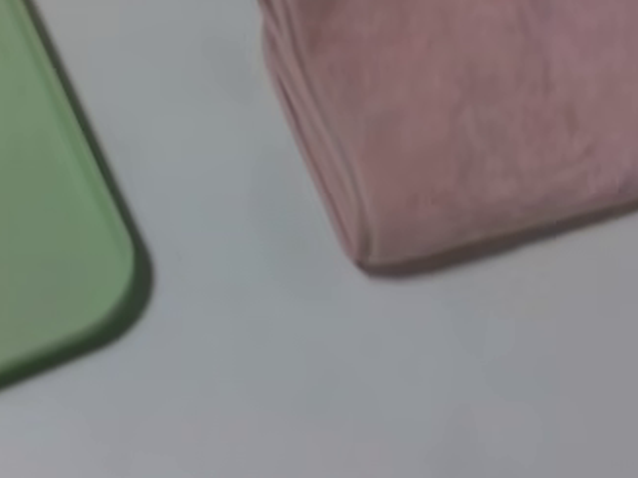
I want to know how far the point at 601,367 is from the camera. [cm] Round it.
46 cm.
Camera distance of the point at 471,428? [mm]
444 mm.
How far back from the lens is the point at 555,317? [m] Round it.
0.47 m.
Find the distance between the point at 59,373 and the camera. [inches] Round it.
18 in.
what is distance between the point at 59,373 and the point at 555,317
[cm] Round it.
19 cm.
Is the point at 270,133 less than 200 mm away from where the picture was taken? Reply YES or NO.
NO.
